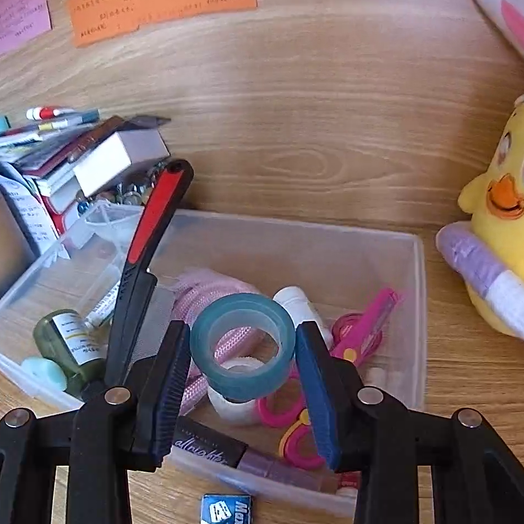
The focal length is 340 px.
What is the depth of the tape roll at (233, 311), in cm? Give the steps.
Physical size: about 4.2 cm
Opposite edges: (242, 293), (242, 402)
Size in the image = 402 - 293 = 109 px
Distance from the camera = focal length * physical size / size in the image = 340 * 4.2 / 109 = 13.1 cm
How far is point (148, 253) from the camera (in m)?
0.229
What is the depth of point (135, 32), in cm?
27.7
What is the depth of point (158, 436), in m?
0.069
